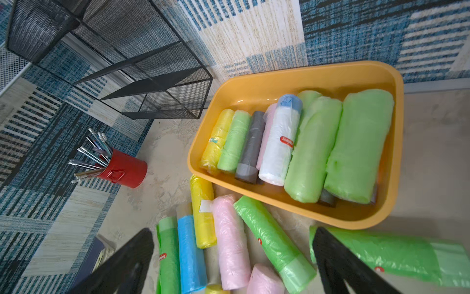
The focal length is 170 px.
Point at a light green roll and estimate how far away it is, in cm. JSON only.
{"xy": [358, 145], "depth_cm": 20.4}
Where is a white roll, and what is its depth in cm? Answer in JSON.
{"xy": [278, 153], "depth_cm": 26.1}
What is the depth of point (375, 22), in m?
0.253
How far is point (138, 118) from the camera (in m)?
0.556
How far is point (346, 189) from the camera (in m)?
0.197
